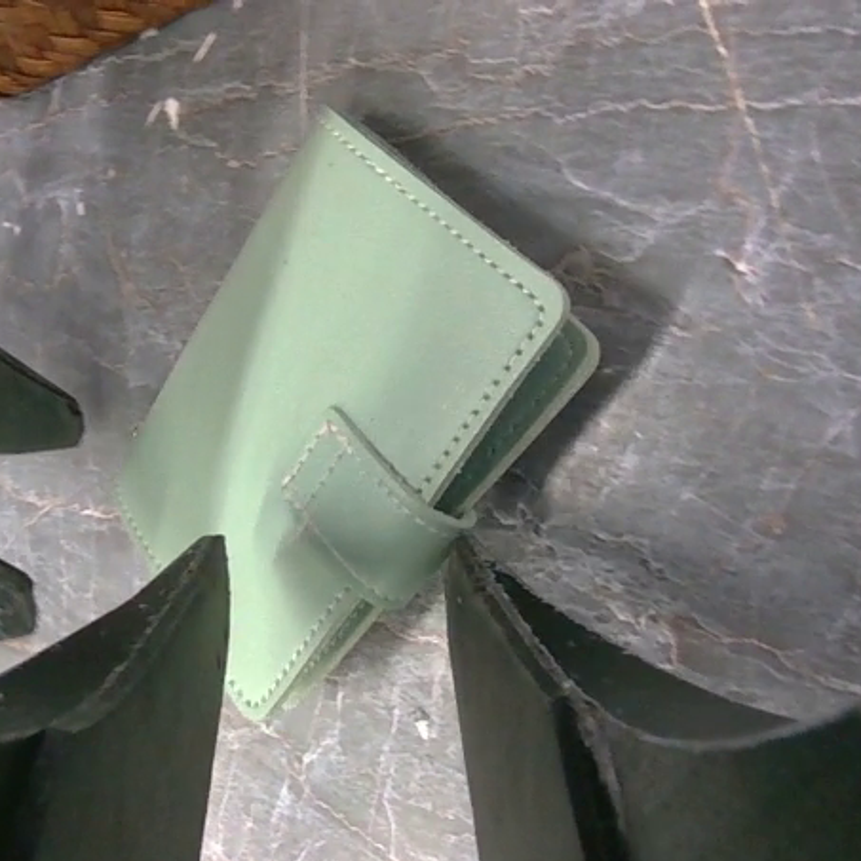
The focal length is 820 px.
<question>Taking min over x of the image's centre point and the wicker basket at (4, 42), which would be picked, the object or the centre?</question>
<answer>the object</answer>
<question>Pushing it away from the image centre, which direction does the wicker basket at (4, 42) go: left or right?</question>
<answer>left</answer>
